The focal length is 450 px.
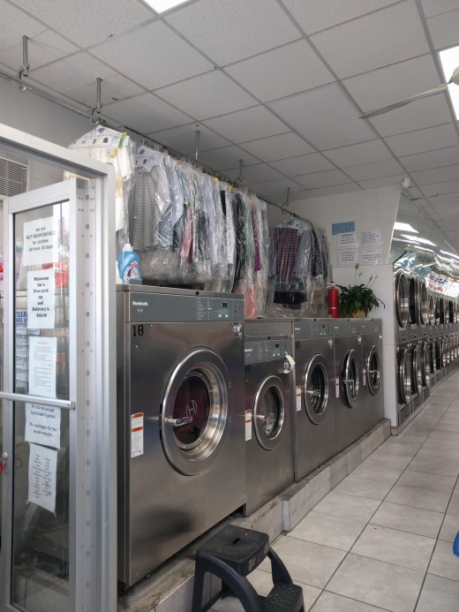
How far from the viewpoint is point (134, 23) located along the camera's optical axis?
89.7 inches

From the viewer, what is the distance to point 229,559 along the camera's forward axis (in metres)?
1.73

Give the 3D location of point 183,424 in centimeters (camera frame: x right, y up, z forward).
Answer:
(-22, -55, 211)

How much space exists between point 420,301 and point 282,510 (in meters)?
4.52

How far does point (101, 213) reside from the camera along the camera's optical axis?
1657 mm

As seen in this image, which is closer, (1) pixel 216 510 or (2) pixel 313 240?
(1) pixel 216 510

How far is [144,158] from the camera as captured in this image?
2.87 metres

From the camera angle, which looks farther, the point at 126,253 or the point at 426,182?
the point at 426,182

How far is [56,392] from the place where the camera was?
1.69 metres

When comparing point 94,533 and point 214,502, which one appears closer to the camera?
point 94,533

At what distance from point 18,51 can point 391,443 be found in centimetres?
461

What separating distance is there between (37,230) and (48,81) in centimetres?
157

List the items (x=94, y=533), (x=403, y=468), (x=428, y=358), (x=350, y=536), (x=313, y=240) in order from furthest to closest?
(x=428, y=358), (x=313, y=240), (x=403, y=468), (x=350, y=536), (x=94, y=533)

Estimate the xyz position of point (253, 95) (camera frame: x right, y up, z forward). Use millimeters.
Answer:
(164, 1417, 3037)

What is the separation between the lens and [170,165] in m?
2.92

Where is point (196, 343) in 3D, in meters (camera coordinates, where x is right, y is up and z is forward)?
(-0.16, -0.18, 2.13)

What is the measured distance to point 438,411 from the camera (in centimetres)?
638

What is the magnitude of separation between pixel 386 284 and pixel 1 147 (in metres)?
4.52

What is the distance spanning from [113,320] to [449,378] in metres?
10.0

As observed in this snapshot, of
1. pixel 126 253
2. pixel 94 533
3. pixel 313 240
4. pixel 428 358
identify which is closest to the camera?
pixel 94 533

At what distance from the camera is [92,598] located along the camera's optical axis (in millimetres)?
1591

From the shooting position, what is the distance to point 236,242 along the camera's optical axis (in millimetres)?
3584

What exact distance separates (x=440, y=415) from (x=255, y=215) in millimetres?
4169
